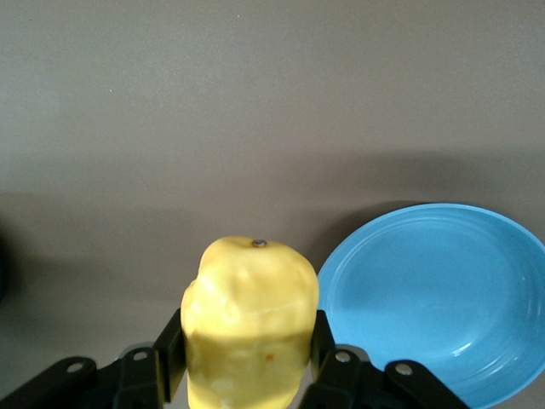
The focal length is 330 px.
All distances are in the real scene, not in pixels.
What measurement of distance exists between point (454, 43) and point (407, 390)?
0.238 metres

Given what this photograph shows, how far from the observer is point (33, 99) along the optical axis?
0.283m

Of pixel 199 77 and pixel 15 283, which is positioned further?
pixel 15 283

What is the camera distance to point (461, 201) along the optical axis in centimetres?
26.3

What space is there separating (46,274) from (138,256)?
0.346ft

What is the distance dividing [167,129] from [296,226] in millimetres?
137

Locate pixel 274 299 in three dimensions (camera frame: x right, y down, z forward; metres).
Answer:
(0.000, 0.034, 0.120)

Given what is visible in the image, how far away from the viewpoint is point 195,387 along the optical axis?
0.128m

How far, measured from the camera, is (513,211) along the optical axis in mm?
260

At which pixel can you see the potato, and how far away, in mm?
(250, 315), 117 mm

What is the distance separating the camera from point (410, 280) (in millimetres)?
280

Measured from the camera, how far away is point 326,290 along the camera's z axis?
0.281m

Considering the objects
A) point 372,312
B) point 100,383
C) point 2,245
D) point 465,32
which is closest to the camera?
point 100,383

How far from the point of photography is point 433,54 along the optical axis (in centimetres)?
23.8

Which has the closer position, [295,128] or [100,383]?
[100,383]

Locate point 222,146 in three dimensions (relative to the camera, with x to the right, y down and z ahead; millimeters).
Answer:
(-43, -50, 274)

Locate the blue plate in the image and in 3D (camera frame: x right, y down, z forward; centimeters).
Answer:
(433, 297), at (13.7, 7.9, 28.2)

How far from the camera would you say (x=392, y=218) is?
0.254 meters

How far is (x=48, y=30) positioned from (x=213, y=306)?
284 mm
